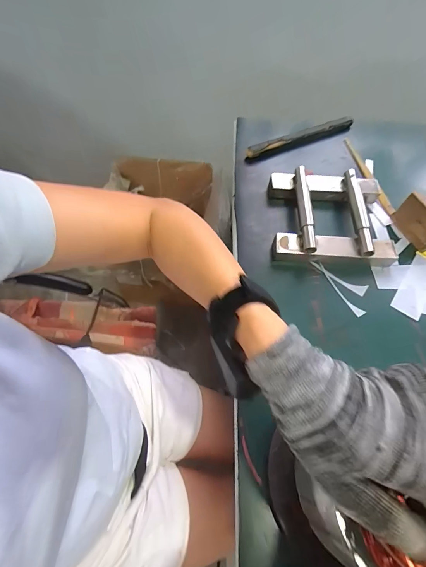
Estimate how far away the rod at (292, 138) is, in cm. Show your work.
Endpoints: (245, 155), (353, 121)
Physical size ≈ 23.8 cm
Apparent size = √((353 − 245)² + (155 − 121)²) = 113 px
Focal length ≈ 290 px
Distance from the camera = focal length × physical size / apparent size = 290 × 23.8 / 113 = 61.1 cm
